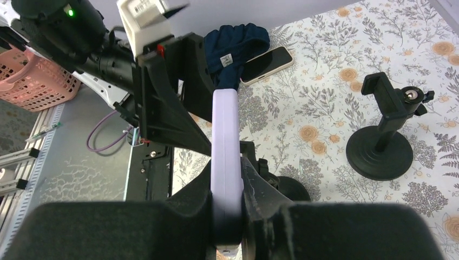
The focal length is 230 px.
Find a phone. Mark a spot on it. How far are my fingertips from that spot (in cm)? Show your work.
Where the fingertips would meet: pixel (230, 161), depth ≈ 14.9 cm
Phone: pixel (274, 59), depth ≈ 63.8 cm
Ahead = object depth − fingertip depth = 63.8 − 14.9 = 48.9 cm
Right of the fingertips ≈ 11.8 cm
Down from the fingertips ≈ -21.7 cm
Straight-line distance = √(ahead² + right² + down²) = √(48.9² + 11.8² + (-21.7)²) = 54.8 cm
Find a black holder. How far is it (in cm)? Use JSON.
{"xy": [378, 148], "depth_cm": 43.1}
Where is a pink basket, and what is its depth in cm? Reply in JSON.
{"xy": [39, 85], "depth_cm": 77.3}
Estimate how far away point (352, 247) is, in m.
0.031
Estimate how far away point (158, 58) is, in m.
0.219
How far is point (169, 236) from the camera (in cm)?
4.1
